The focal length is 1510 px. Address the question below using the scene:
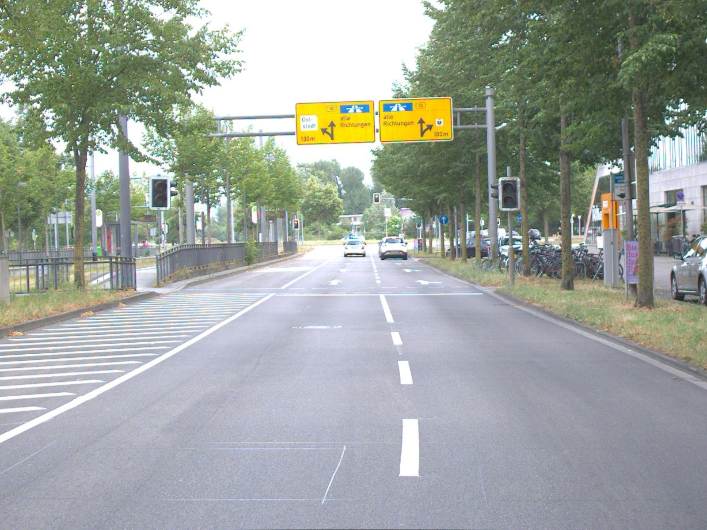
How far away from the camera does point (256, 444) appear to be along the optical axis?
10913mm

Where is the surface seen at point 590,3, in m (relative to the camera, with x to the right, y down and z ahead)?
(4.24, -4.65, 27.05)

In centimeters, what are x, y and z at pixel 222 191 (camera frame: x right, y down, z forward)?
(-576, -324, 6667)

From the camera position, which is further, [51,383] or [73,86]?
[73,86]

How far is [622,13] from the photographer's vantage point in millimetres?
27744

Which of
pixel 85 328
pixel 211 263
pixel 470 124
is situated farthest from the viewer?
pixel 470 124

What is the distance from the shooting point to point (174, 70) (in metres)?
37.9

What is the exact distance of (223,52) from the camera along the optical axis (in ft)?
122

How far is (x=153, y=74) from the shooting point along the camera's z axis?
3523 centimetres

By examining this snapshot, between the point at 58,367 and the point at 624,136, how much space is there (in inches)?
805

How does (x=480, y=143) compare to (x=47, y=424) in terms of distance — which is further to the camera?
(x=480, y=143)

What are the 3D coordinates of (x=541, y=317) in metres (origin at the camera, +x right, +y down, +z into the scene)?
(3.54, 0.99, 28.45)

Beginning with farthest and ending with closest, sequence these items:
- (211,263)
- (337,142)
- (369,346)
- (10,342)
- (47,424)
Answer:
(337,142)
(211,263)
(10,342)
(369,346)
(47,424)

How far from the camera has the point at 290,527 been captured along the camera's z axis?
7.92m

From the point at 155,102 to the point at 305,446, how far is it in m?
25.8

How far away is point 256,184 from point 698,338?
5809 cm

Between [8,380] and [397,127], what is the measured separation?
1813 inches

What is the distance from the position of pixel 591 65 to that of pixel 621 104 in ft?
4.07

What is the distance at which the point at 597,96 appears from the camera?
110 feet

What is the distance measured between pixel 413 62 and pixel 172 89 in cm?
3447

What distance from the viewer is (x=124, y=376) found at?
654 inches

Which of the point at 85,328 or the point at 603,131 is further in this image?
the point at 603,131

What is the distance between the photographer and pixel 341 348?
68.1 feet
